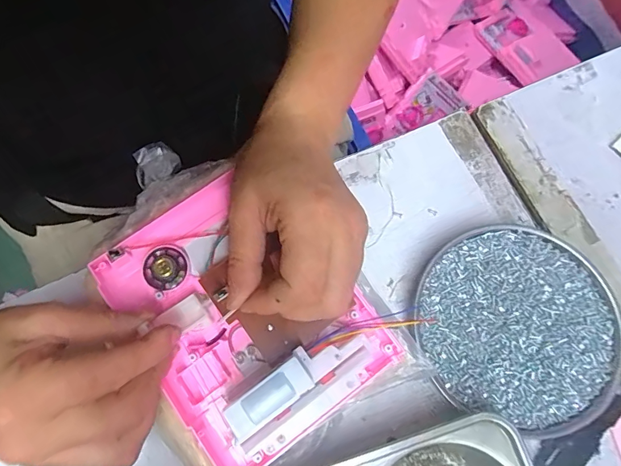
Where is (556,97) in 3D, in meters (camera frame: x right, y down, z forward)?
(0.200, -0.111, 0.363)

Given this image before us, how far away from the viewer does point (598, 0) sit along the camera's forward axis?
40.92 inches

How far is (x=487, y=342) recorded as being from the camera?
0.981ft

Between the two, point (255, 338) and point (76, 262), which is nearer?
point (255, 338)

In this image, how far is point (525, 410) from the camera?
0.937 ft

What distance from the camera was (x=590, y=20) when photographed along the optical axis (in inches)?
42.44

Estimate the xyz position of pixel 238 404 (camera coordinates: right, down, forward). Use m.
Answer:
(-0.039, 0.093, 0.225)

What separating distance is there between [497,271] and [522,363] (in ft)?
0.206

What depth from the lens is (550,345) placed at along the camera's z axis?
300mm

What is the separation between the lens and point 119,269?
270mm

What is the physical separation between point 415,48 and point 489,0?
1.323ft

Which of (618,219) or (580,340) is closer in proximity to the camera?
(580,340)

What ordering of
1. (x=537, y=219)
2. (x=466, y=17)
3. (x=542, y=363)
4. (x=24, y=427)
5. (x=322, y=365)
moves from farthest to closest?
1. (x=466, y=17)
2. (x=537, y=219)
3. (x=542, y=363)
4. (x=322, y=365)
5. (x=24, y=427)

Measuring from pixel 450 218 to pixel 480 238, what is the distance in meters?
0.031

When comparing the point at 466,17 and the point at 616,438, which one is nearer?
the point at 616,438

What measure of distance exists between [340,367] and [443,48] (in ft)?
3.015

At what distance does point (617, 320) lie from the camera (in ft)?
0.989

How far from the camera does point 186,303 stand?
10.28 inches

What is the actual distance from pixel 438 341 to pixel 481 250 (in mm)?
72

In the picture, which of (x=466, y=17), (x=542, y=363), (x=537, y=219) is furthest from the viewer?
(x=466, y=17)

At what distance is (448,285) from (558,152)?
14.4cm

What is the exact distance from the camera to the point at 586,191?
341 millimetres

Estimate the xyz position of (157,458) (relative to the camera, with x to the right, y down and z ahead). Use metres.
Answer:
(-0.104, 0.153, 0.277)
